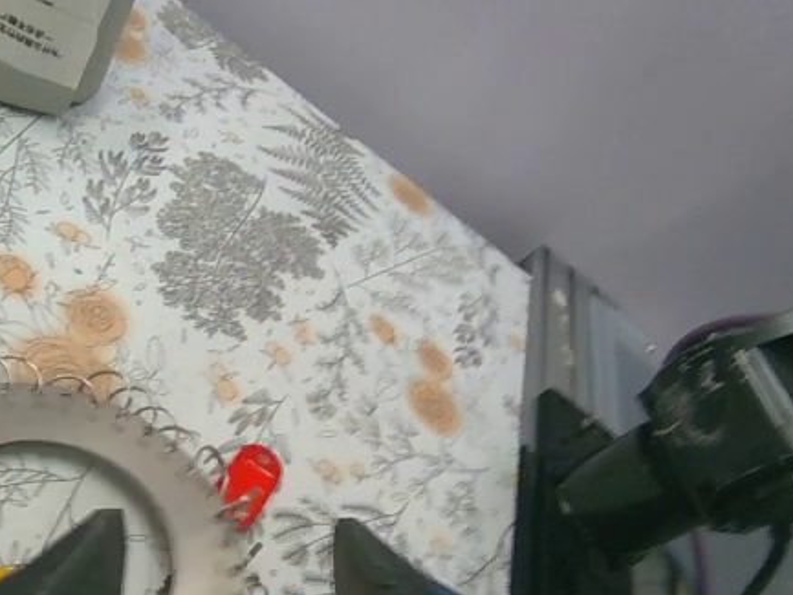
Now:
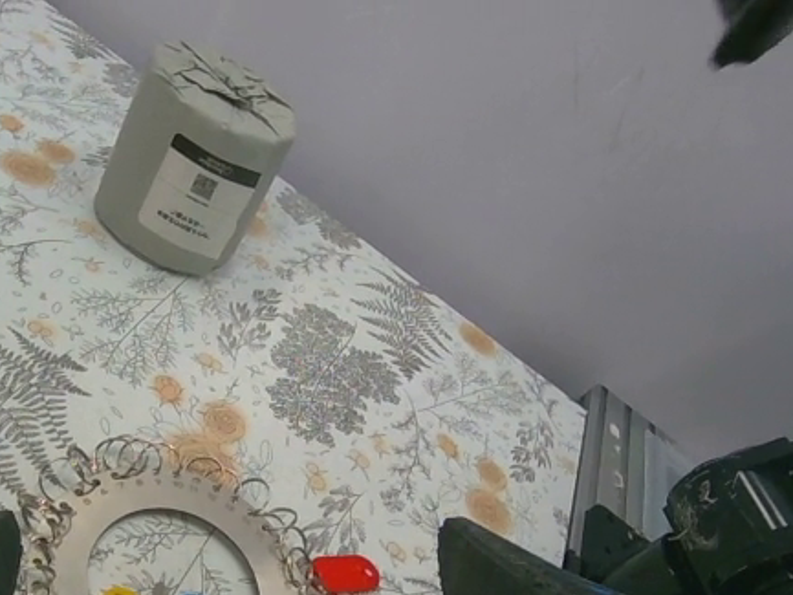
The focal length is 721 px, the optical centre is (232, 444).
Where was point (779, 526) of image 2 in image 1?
[791, 417]
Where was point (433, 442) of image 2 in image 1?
[365, 325]
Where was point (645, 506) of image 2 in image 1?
[596, 385]
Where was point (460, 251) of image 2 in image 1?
[387, 85]
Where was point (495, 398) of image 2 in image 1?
[433, 266]
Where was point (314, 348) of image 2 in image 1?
[213, 211]
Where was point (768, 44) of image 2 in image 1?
moved
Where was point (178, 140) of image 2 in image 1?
out of view
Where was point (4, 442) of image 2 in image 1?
out of view
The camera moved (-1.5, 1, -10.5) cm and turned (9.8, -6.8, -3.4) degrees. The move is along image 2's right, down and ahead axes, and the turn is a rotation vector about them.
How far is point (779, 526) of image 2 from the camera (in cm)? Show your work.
Match in image 1: (791, 417)
Lens distortion: too large to triangulate
Depth by eye ≈ 37.9 cm
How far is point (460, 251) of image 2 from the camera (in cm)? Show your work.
Match in image 1: (387, 85)
Lens distortion: small
With the camera's turn undone = (387, 85) rotated by (-9.8, 6.8, 3.4) degrees = (483, 231)
Shift in x = 483 − 460 = 23 px
Pixels from centre = 483 − 232 = 251 px
Depth = (focal length × move right − pixels from centre × move ahead) ÷ shift = (721 × (-1.5) − 251 × (-10.5)) ÷ 23 = (-1081.5 − (-2635.5)) ÷ 23 = 1554 ÷ 23 = 67.6 cm
